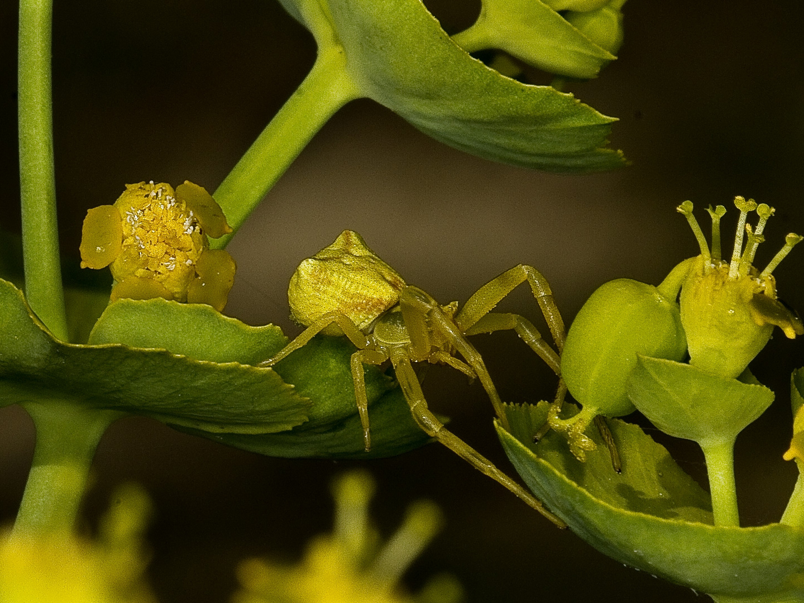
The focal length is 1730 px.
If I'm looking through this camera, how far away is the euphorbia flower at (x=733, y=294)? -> Approx. 6.7 cm
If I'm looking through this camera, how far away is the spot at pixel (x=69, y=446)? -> Approx. 7.5 cm
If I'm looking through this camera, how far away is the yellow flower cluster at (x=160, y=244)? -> Approx. 7.3 cm
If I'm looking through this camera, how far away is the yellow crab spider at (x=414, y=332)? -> Approx. 8.2 cm
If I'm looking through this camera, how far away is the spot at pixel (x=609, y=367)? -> Approx. 6.7 cm
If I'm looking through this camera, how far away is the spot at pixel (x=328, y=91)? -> Approx. 8.3 cm
